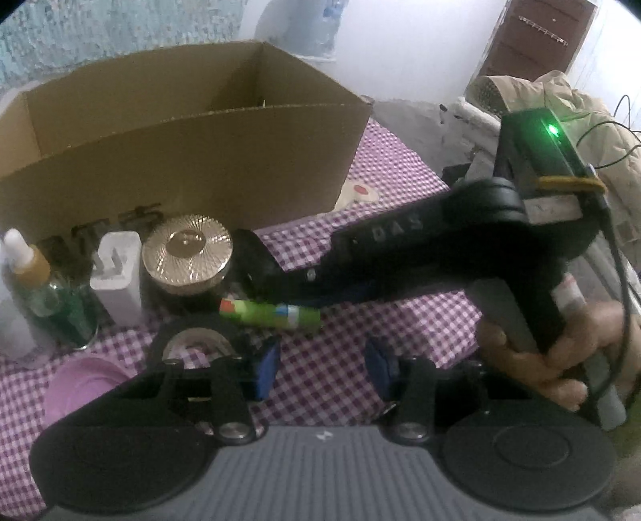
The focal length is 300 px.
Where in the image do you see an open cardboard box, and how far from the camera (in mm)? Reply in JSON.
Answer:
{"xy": [180, 160], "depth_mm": 162}

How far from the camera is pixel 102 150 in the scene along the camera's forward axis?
12.3 centimetres

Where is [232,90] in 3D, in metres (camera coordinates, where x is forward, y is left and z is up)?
(0.326, 0.120, 0.238)

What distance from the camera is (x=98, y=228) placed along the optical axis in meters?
0.160

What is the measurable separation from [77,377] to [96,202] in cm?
11.7

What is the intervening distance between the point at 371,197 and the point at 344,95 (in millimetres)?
130

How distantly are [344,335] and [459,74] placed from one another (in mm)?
2997

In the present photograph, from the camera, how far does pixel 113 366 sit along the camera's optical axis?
0.149 metres

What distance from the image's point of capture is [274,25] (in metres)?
1.074

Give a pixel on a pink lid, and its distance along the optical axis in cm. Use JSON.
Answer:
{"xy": [80, 385], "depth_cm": 14.3}

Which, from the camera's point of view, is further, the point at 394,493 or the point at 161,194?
the point at 161,194

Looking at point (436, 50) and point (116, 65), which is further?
point (436, 50)

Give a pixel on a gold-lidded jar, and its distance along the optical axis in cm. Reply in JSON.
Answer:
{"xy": [186, 251], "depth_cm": 18.0}

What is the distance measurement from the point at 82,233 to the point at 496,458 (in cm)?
23.7

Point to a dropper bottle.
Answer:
[28,273]

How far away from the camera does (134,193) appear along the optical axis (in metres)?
0.159

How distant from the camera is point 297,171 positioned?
0.739 ft

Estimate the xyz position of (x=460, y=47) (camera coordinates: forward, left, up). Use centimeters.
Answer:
(187.5, -119.0, 198.0)

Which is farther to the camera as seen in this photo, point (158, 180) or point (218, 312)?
point (218, 312)

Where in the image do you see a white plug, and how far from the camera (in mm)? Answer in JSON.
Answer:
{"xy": [116, 277], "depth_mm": 152}

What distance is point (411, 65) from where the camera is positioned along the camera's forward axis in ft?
5.946

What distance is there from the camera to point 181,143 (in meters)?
0.152
